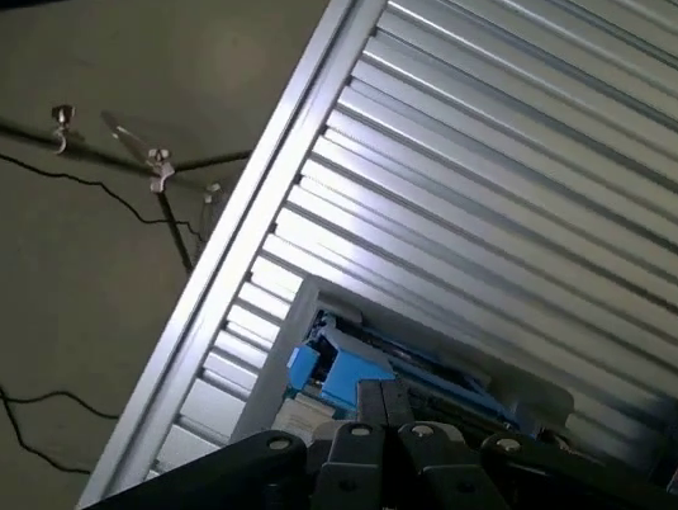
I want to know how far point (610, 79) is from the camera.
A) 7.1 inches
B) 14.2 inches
B)
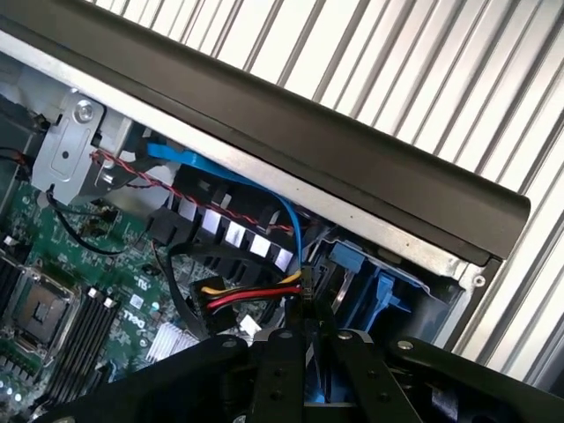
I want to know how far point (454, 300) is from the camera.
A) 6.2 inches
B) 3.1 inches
A)
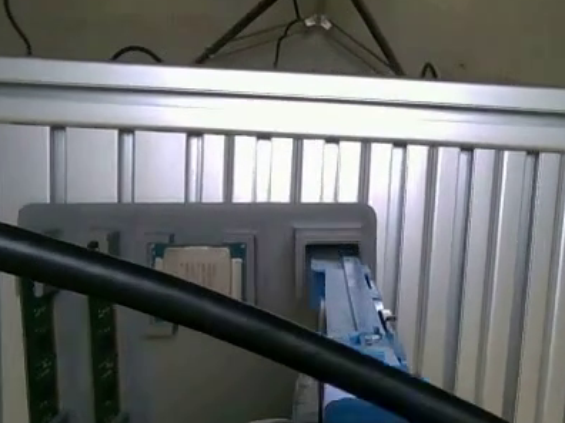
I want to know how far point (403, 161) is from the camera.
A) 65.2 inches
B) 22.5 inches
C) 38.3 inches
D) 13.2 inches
D)
